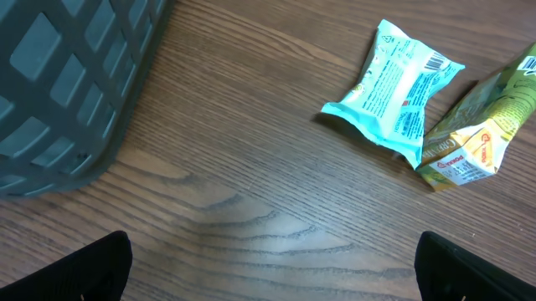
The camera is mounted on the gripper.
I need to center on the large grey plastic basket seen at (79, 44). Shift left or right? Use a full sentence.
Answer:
The lateral correction needed for the large grey plastic basket seen at (79, 44) is to the left.
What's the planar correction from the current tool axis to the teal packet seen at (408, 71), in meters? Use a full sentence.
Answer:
The sideways and vertical offset from the gripper's axis to the teal packet seen at (408, 71) is 0.120 meters right and 0.032 meters up.
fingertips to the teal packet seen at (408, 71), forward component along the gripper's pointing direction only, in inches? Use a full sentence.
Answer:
Ignoring sideways offset, the teal packet seen at (408, 71) is ahead of the fingertips along the gripper's axis by 6.6 inches.
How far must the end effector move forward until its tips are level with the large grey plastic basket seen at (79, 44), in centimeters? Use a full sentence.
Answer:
In the gripper's forward direction, the gap from the tips to the large grey plastic basket seen at (79, 44) measures 5.9 centimeters.
